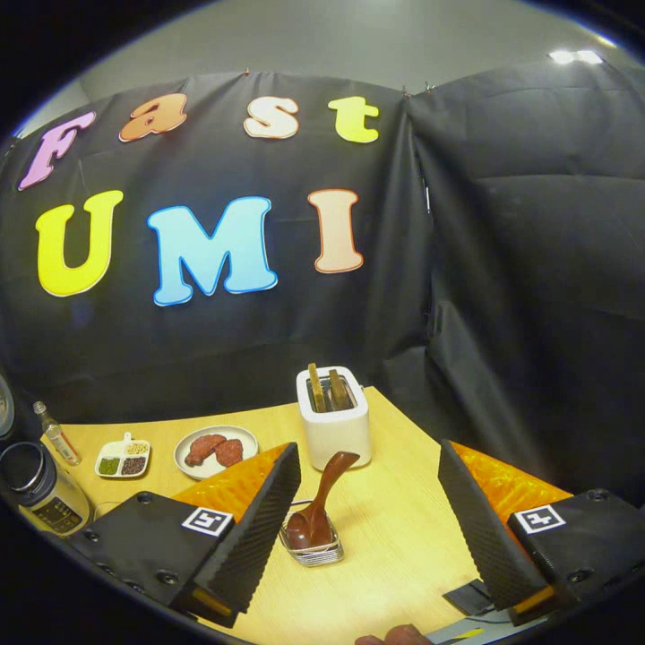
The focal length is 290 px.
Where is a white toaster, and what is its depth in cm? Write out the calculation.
Pixel: (333, 420)
Opposite edges: (303, 419), (368, 411)
Apparent span = sqrt((368 - 303)^2 + (419 - 411)^2) = 65 px
Actual span ≈ 11.6 cm
Distance from the camera = focal length * actual span / apparent span = 290 * 11.6 / 65 = 51.8 cm
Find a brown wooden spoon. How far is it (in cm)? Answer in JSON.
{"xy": [323, 495], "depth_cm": 31.4}
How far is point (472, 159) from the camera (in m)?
0.781
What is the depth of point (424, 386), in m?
1.106
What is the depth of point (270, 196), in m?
0.742
